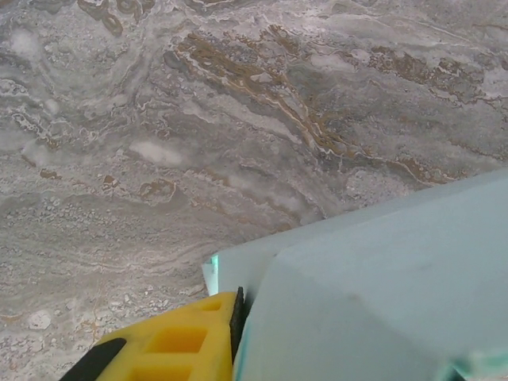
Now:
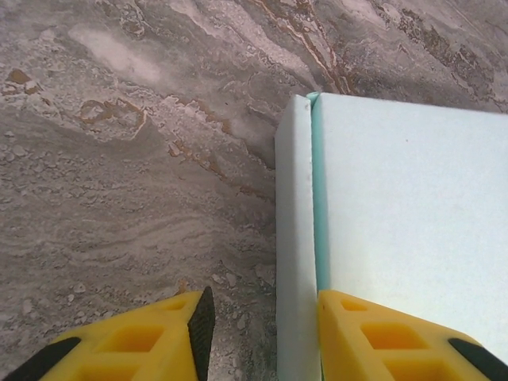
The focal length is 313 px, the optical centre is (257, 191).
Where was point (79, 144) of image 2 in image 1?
[141, 209]
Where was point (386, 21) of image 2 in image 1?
[355, 64]
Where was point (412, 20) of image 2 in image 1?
[382, 54]
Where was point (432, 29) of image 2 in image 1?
[405, 55]
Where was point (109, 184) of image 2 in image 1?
[159, 229]
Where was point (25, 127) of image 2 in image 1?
[115, 205]
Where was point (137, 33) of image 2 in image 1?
[165, 136]
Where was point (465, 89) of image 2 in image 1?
[446, 99]
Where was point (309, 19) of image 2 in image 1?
[284, 87]
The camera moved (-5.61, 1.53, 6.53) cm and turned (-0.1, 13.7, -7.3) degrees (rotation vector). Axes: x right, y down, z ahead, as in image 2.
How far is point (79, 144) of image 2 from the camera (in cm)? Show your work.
Match in image 1: (141, 209)
Lens distortion: small
With the camera's turn undone = (141, 209) rotated by (0.1, -13.7, 7.3) degrees = (44, 189)
Disparity in y = 189 - 144 = 45 px
Pixels from centre = 189 - 191 = -2 px
Depth = (focal length * move down - pixels from centre * move ahead) / disparity = (313 * 1.53 - (-2) * 6.53) / 45 = (478.89 - (-13.06)) / 45 = 491.95 / 45 = 10.9 cm
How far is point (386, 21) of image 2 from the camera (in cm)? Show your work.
Match in image 1: (355, 64)
Lens distortion: small
With the camera's turn undone = (355, 64) rotated by (0.1, -13.7, 7.3) degrees = (292, 78)
Disparity in x = 292 - 386 = -94 px
Pixels from centre = 292 - 257 = 35 px
Depth = (focal length * move right - pixels from centre * move ahead) / disparity = (313 * (-5.61) - 35 * 6.53) / (-94) = (-1755.93 - 228.55) / (-94) = -1984.48 / (-94) = 21.1 cm
